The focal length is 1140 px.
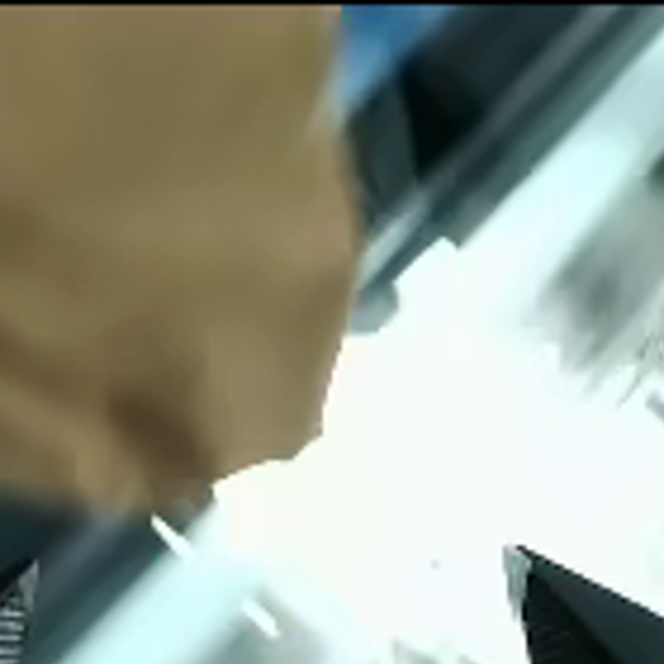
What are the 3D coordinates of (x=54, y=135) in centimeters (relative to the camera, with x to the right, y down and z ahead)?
(-8.0, -5.7, 33.0)

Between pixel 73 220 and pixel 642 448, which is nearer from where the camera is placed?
pixel 73 220

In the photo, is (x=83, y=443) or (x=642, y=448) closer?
(x=83, y=443)

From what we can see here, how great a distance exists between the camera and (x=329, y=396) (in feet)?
1.346

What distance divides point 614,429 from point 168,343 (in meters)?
0.212

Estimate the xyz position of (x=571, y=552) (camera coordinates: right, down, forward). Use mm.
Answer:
(105, 97, 502)

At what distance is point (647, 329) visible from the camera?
48.7 cm

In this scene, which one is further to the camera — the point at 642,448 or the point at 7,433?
the point at 642,448

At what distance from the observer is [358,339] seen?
41.7 cm

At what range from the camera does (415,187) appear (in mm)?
434

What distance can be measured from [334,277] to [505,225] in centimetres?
7.8

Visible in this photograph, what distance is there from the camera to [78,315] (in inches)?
13.94

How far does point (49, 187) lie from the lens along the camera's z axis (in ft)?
1.099

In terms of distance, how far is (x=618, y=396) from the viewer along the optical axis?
486 millimetres

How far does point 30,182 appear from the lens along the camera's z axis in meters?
0.330

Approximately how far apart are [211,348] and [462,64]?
14.7cm

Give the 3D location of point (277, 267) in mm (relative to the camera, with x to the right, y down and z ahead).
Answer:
(-19, -22, 391)

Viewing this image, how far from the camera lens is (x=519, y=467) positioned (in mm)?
472

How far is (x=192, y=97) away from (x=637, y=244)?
219 millimetres

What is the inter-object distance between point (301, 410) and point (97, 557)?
0.288 feet

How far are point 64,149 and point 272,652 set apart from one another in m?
0.198
